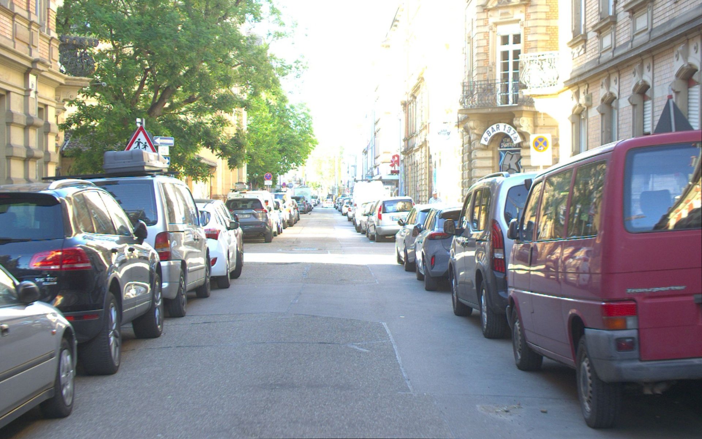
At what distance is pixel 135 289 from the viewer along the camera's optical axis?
463 inches

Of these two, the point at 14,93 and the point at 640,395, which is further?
the point at 14,93

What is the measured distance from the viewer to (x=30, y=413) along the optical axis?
7616 mm

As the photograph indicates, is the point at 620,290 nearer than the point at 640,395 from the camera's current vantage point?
Yes

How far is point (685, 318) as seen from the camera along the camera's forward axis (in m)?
7.78

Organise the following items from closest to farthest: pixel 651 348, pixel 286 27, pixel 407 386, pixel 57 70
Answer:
pixel 651 348 < pixel 407 386 < pixel 57 70 < pixel 286 27

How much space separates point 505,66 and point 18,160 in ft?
77.9

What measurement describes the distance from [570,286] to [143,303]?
17.2 feet

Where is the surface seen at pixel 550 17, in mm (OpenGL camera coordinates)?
(7004, 6828, -43527)

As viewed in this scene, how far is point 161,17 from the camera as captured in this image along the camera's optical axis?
40004 mm

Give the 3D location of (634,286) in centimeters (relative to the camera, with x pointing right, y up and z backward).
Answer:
(177, -44, -777)

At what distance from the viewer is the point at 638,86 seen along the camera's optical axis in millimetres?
23445

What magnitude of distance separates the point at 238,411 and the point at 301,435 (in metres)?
1.11

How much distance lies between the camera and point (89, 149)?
1839 inches

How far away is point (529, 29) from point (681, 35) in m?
24.8

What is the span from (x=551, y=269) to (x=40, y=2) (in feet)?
61.5

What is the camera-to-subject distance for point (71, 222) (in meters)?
10.4

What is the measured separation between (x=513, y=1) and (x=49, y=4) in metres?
21.7

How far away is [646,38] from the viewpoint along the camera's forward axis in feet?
74.3

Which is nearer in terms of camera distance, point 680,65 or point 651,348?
point 651,348

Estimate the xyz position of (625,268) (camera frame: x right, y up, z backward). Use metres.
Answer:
(1.72, -0.33, -7.79)

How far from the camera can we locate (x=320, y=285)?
21424 mm

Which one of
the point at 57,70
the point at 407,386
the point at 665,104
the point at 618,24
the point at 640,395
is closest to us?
the point at 640,395
